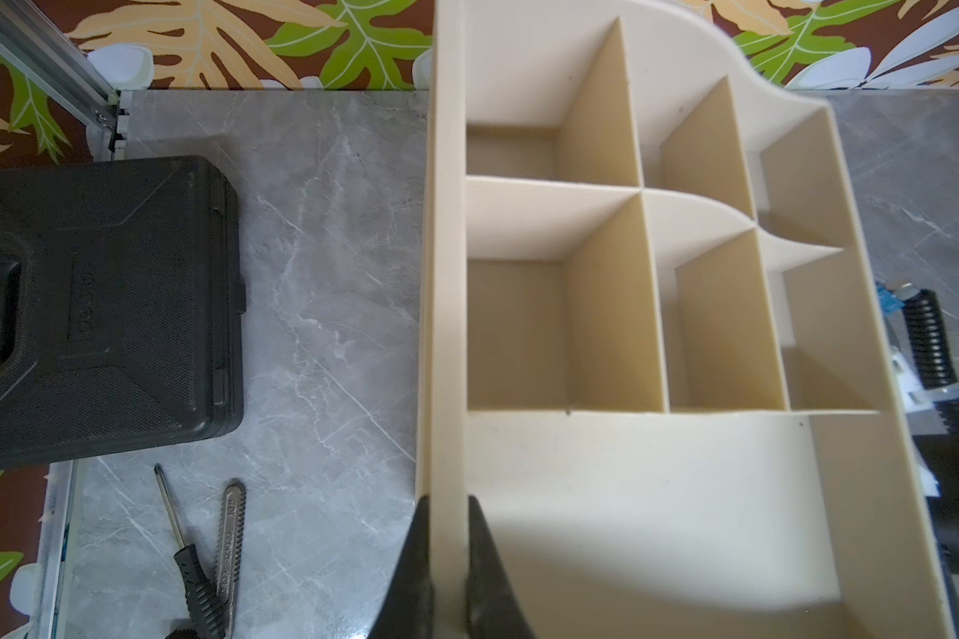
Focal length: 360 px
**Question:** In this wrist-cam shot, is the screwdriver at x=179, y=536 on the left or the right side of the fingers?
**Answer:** For the screwdriver at x=179, y=536, it's left.

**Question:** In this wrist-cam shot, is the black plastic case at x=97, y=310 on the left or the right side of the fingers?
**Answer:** For the black plastic case at x=97, y=310, it's left.

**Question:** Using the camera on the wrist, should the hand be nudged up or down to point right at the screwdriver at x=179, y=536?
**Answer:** Down, in the camera frame.

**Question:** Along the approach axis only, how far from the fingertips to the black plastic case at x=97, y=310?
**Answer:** 194 mm forward.

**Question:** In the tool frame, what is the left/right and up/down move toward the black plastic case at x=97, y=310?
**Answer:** You'd move 275 mm left and 36 mm down.

